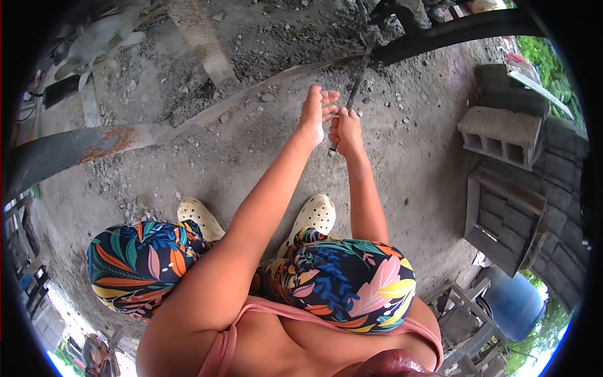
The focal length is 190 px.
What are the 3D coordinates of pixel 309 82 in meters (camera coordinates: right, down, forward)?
(0.026, -0.331, 0.476)

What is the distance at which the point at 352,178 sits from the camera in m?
0.402

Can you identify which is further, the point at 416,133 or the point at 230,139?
the point at 416,133

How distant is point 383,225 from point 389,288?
23.7 cm

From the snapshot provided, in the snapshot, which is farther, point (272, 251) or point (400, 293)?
point (272, 251)

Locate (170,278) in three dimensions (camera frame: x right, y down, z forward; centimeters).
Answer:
(-16.4, 10.0, 18.7)

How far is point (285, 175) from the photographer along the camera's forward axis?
12.74 inches

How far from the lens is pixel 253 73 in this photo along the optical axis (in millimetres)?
401

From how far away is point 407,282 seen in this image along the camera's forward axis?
17.8 cm

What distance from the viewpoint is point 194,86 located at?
0.420 m

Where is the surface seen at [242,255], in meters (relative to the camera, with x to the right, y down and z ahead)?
(-0.085, 0.082, 0.267)

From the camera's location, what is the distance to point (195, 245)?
279 mm

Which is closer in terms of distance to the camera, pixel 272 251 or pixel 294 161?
pixel 294 161

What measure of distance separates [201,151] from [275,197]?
12.55 inches

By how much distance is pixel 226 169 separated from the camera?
512 mm

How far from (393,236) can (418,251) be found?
21.2 cm

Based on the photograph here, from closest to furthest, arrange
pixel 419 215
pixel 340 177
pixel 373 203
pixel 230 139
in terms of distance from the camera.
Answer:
1. pixel 373 203
2. pixel 230 139
3. pixel 340 177
4. pixel 419 215

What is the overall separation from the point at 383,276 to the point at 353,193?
24.2cm

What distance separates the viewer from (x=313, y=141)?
33.4 cm

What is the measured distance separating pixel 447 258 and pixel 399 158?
77.8 centimetres

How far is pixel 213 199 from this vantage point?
1.719 feet

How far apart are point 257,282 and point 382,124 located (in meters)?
0.571

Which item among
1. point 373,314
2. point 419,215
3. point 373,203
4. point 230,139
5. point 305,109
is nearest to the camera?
point 373,314
